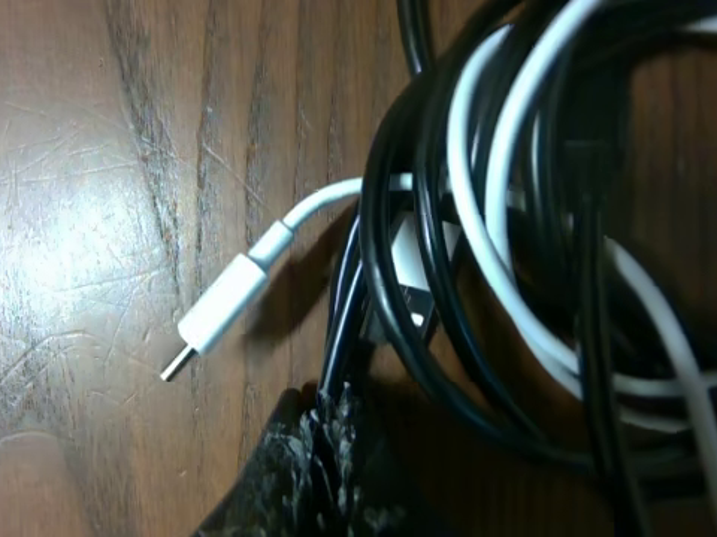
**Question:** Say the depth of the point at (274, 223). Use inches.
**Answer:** Maybe 3.8in.

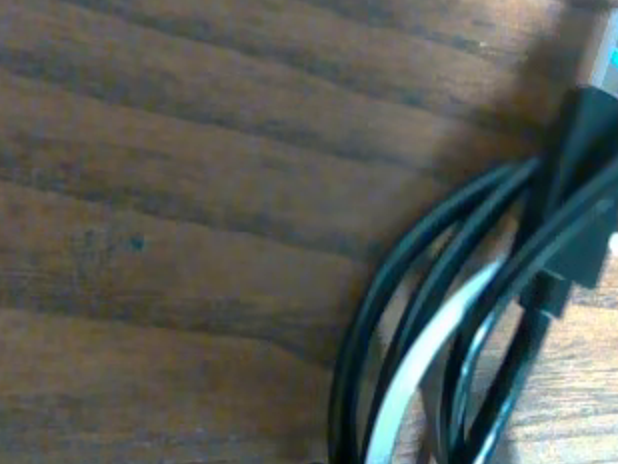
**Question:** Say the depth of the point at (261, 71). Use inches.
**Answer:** Maybe 3.6in.

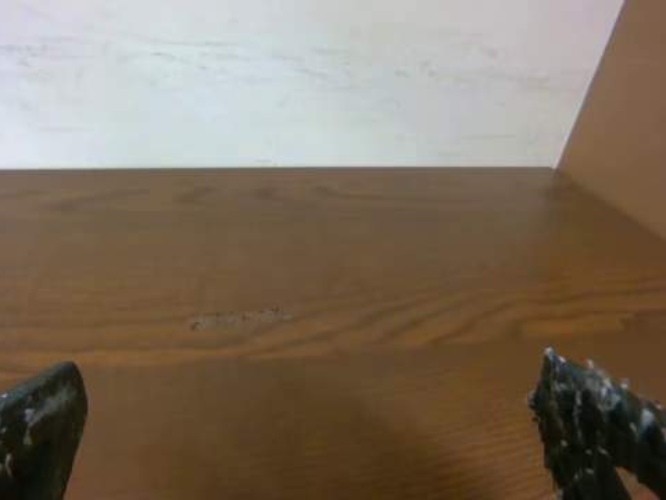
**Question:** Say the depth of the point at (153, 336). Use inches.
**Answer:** Maybe 12.8in.

